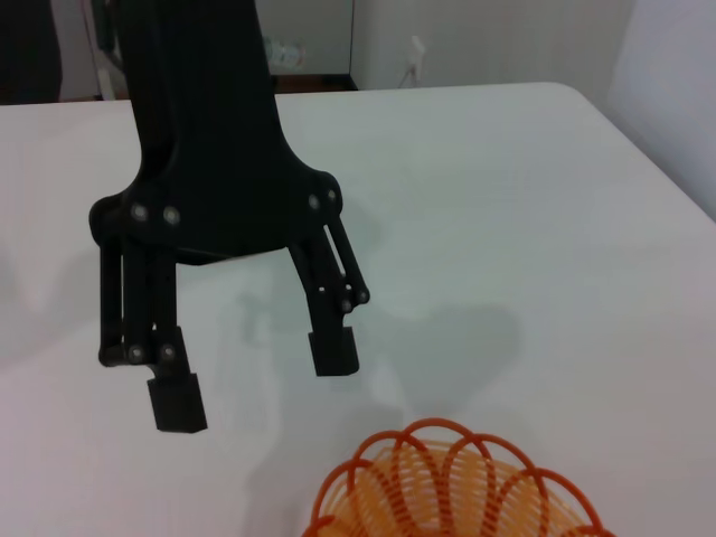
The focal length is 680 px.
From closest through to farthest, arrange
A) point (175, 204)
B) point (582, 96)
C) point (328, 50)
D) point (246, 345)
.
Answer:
point (175, 204), point (246, 345), point (582, 96), point (328, 50)

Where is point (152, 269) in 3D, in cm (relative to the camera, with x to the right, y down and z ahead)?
(-6.3, 0.0, 20.2)

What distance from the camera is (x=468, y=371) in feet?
1.356

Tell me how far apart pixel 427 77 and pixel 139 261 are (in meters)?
1.177

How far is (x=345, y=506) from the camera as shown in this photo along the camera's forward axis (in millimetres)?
285

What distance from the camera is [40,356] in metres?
0.390

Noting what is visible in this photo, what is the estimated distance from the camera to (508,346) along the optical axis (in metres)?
0.433

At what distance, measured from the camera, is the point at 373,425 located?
376 mm

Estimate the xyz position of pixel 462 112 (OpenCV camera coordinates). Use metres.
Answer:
(0.095, -0.155, 0.666)

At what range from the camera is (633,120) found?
679 millimetres

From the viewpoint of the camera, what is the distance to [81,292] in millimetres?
432

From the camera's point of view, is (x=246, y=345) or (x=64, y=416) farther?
(x=246, y=345)

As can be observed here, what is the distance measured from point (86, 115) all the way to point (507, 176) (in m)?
0.366

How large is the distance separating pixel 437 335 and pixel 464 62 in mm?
787

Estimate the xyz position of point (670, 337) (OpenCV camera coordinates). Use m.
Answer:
(0.202, 0.044, 0.453)

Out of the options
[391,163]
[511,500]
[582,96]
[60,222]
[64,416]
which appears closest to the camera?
[511,500]

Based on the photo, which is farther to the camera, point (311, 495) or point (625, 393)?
point (625, 393)

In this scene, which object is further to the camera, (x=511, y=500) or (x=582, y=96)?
(x=582, y=96)

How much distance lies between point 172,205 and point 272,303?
24.7 cm

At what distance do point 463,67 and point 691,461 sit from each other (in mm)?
861

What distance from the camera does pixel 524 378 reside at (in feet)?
1.357

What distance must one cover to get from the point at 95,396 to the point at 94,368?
2.0 cm

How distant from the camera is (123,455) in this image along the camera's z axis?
34.7 cm
